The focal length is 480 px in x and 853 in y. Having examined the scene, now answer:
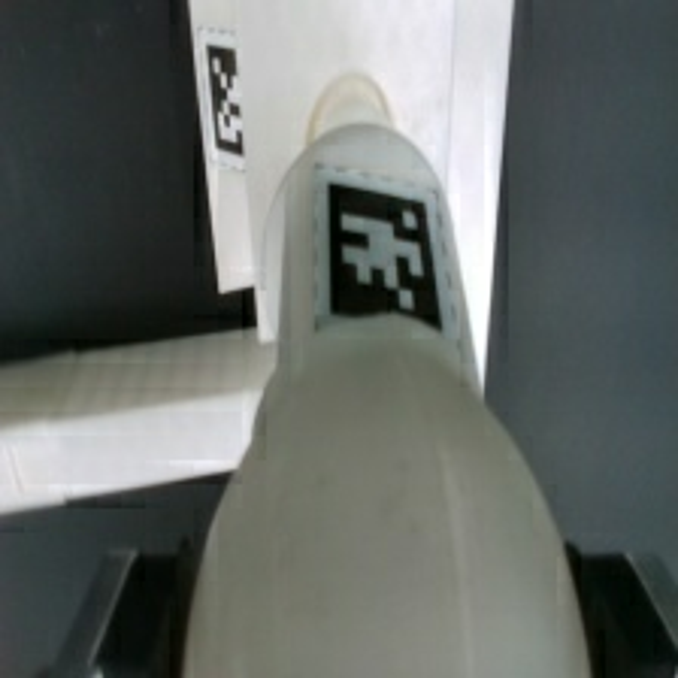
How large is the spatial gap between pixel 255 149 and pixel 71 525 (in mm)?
146

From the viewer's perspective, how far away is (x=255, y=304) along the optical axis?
0.680ft

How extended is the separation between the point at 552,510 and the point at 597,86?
127mm

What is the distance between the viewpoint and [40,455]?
184 mm

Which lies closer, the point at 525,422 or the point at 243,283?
the point at 243,283

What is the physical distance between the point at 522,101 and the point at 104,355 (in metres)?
0.183

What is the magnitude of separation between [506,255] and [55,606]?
0.240 meters

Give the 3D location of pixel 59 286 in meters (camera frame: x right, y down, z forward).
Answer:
(-0.117, -0.011, 0.197)

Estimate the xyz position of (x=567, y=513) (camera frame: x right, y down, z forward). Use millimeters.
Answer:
(121, 55, 260)

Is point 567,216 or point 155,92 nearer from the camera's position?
point 155,92

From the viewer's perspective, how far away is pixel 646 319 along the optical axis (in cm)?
23.1

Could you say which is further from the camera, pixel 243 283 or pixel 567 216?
pixel 567 216

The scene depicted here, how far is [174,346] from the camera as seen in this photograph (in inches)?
8.04

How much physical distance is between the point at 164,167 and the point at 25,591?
14.8 cm

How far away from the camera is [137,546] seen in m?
0.236

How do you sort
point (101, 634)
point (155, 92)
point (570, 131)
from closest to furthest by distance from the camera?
point (101, 634)
point (155, 92)
point (570, 131)

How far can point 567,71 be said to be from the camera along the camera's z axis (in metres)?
0.194

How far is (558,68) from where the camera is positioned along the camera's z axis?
0.194 metres

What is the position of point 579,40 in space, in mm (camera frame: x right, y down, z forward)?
(94, -66, 191)

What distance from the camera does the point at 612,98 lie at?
0.200 meters

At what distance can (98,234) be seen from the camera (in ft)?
0.631

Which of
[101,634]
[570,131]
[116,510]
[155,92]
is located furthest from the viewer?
[116,510]

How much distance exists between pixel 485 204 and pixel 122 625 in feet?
0.456
